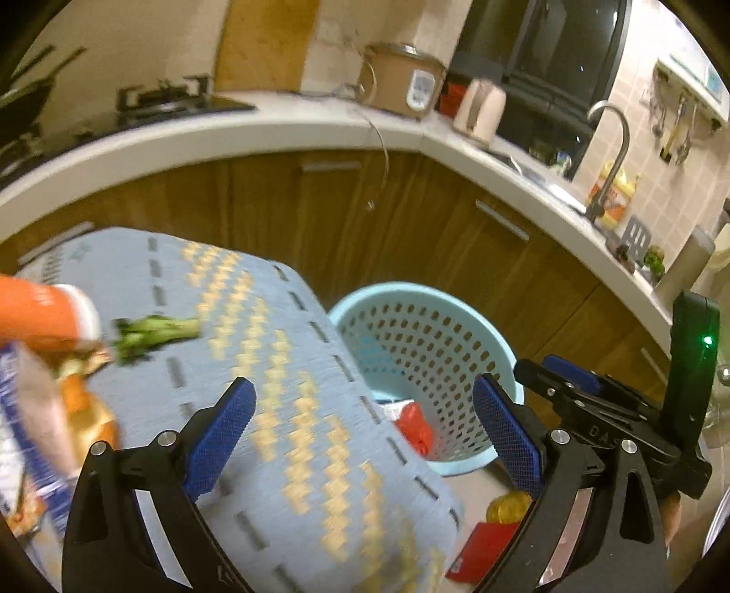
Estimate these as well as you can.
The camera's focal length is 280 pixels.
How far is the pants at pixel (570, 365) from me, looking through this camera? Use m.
Not in this picture.
